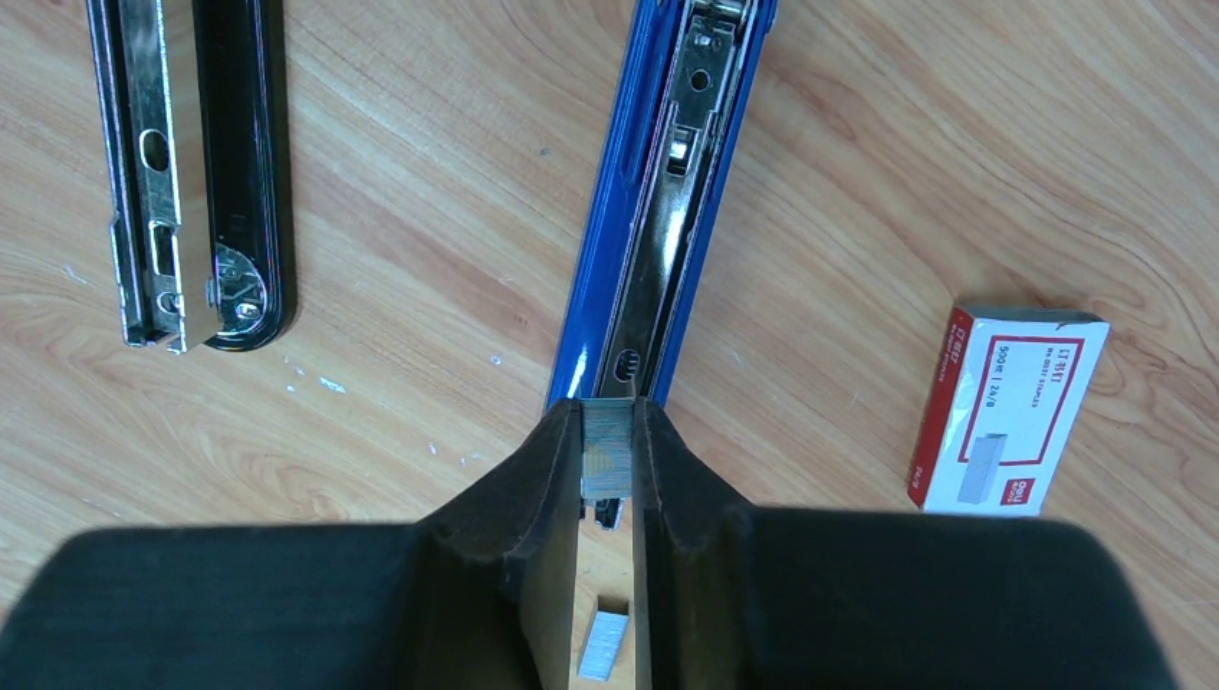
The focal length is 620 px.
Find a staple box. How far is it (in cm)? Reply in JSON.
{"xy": [1022, 352], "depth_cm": 17.8}
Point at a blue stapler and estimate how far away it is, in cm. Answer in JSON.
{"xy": [696, 36], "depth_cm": 13.1}
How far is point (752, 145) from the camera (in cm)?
16.7
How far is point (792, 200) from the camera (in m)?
0.173
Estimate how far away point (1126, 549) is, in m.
0.223
